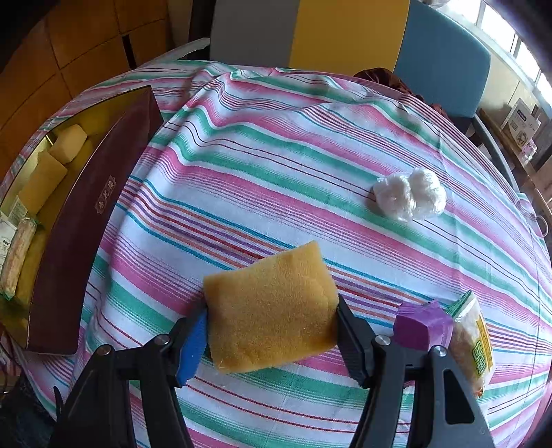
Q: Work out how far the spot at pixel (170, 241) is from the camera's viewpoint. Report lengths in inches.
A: approximately 5.4 in
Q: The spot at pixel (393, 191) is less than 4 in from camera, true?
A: no
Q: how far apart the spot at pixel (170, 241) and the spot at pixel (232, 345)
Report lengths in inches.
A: approximately 3.3 in
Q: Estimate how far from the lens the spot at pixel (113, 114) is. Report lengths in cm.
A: approximately 18.7 cm
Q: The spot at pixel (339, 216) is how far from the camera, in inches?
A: approximately 6.2 in
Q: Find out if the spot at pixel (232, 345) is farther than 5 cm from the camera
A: yes
